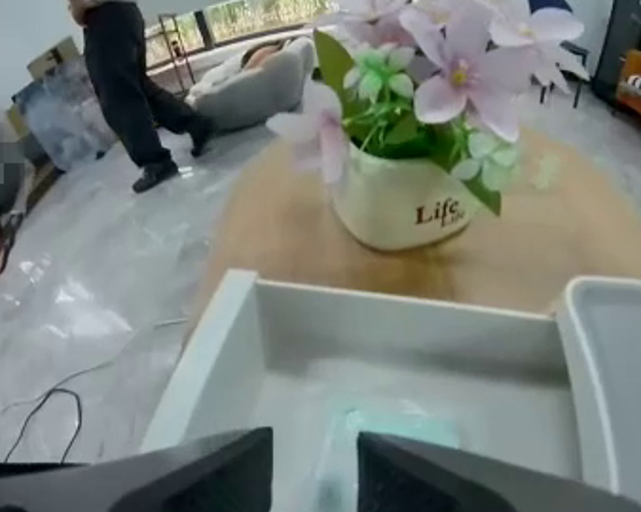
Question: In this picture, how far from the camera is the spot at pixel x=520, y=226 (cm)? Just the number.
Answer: 26.7

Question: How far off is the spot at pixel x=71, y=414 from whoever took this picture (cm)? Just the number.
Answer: 63.1

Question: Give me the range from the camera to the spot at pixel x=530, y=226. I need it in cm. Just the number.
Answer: 26.6

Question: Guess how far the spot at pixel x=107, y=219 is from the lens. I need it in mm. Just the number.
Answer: 1333

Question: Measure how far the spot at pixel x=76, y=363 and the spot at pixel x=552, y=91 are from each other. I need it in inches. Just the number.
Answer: 129.2

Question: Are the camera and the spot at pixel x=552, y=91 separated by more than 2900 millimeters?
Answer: no

